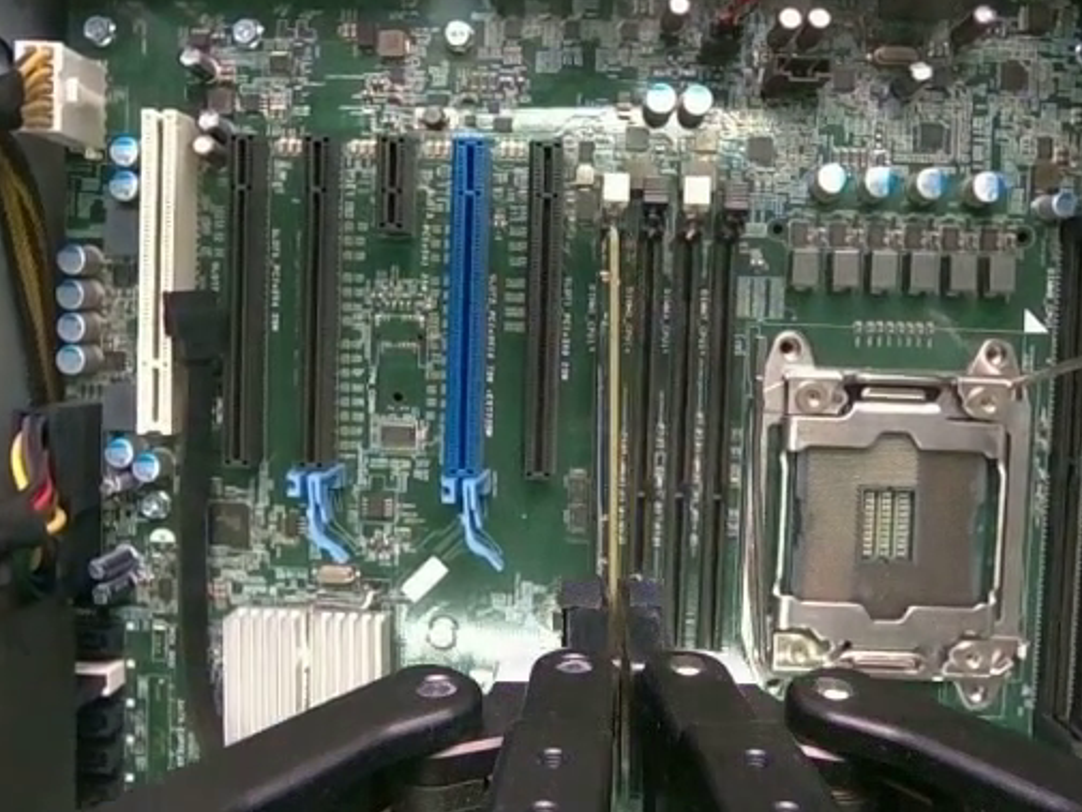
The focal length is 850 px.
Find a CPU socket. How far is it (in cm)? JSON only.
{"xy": [888, 536], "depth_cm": 23.1}
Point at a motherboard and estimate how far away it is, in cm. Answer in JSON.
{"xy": [686, 275], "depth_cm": 22.9}
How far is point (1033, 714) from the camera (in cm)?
23.2
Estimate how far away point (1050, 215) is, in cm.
22.3
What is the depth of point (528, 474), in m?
0.226
